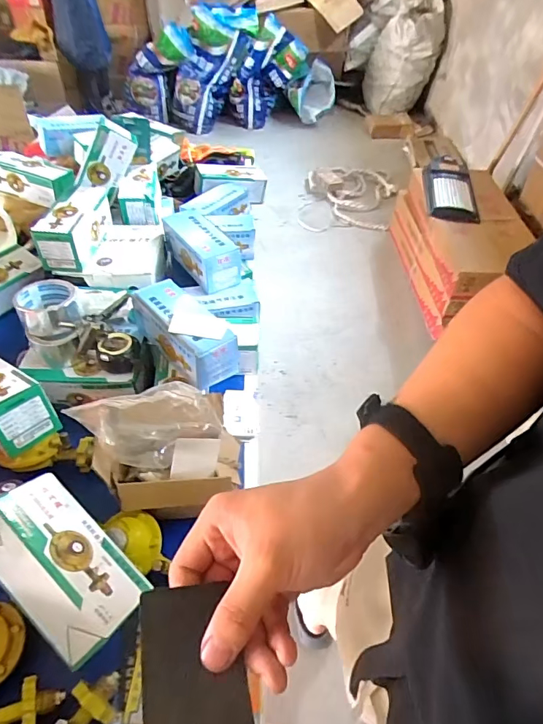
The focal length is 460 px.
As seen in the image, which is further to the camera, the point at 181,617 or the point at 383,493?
the point at 383,493

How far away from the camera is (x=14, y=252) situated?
2.986ft

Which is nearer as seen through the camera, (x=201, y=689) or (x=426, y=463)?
(x=201, y=689)

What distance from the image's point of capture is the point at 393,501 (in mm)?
288

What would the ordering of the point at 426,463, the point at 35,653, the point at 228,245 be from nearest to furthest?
the point at 426,463, the point at 35,653, the point at 228,245

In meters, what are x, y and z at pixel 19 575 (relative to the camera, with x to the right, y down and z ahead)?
(-0.258, 0.218, 0.467)

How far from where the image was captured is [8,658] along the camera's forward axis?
0.472 metres

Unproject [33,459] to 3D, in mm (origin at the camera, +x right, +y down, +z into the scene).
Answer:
(-326, 134, 627)

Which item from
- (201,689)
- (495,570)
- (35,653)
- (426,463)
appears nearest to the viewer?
(201,689)

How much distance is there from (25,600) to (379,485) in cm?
40.6

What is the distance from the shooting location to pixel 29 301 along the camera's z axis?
27.80 inches

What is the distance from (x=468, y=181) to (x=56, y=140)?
1927mm

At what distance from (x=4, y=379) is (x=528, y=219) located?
86.77 inches

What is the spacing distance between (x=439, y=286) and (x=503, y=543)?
74.10 inches

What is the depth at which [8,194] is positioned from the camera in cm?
107.6

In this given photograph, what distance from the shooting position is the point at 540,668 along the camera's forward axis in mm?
218

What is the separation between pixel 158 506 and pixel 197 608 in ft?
1.030

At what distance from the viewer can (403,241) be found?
8.049ft

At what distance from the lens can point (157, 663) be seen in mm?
239

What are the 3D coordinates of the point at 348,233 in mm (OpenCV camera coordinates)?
(454, -755, 2690)

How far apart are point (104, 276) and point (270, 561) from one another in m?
0.705

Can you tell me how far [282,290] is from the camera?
217.7 cm
